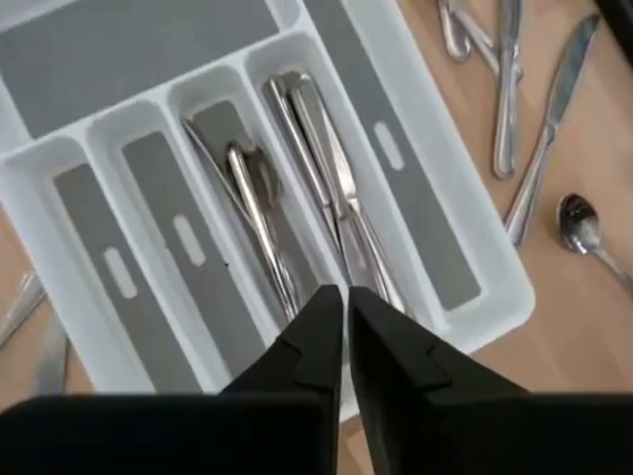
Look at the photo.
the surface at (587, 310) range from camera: 37.6 centimetres
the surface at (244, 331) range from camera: 33.6 centimetres
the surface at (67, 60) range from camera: 32.4 centimetres
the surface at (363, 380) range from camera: 9.3 centimetres
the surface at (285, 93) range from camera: 33.7 centimetres
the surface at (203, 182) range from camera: 31.2 centimetres
